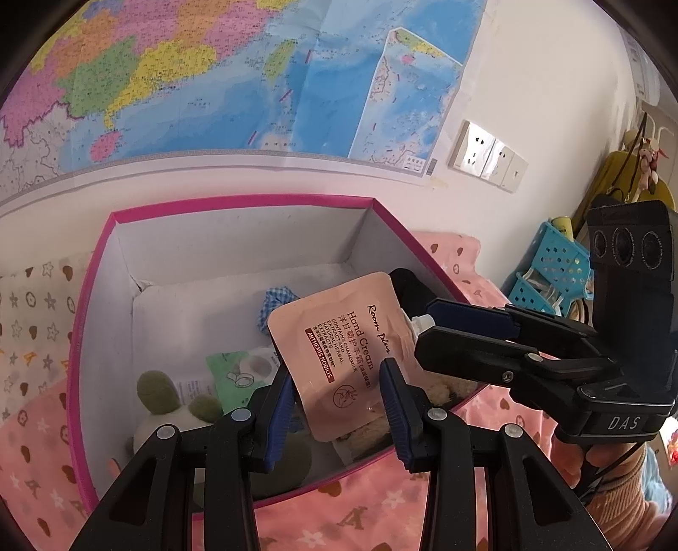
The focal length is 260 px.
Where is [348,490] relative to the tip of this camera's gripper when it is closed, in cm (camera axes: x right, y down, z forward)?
(0.7, 12.2, 4.1)

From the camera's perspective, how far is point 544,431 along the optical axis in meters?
0.238

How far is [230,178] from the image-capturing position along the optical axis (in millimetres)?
238

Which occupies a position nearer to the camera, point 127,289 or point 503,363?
point 503,363

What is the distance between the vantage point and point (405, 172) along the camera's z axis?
1.075 ft

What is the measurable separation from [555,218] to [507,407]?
2.428 feet

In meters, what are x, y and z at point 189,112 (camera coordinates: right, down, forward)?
(-0.139, -0.172, 0.166)

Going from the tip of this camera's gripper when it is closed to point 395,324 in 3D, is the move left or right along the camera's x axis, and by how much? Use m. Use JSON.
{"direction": "right", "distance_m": 0.030}

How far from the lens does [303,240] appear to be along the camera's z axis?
302mm

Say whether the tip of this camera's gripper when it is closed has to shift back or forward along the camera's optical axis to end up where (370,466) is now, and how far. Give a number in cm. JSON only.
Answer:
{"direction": "forward", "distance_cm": 6.0}

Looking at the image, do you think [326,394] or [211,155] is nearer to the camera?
[326,394]

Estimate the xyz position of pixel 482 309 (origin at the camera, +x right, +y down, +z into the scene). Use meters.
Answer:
(0.082, 0.007, 0.134)

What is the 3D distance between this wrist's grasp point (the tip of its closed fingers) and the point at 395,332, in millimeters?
34

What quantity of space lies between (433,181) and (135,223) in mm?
395

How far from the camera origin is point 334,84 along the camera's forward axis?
20.2cm

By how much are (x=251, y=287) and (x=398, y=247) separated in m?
0.171

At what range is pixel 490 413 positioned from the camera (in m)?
0.253

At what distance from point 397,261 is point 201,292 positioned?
220 mm

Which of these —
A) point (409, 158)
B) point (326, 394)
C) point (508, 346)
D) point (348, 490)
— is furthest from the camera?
point (409, 158)

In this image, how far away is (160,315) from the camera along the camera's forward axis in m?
0.225

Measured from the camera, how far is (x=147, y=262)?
8.53 inches

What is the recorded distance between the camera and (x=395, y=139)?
28.0cm

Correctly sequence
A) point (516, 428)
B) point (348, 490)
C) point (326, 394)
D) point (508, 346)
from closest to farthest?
point (516, 428)
point (508, 346)
point (326, 394)
point (348, 490)

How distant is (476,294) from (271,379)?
398mm

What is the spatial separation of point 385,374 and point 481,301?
0.390 metres

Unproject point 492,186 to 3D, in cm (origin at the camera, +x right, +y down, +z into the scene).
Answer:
(29.9, -22.0, 41.7)

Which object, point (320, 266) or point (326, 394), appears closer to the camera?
point (326, 394)
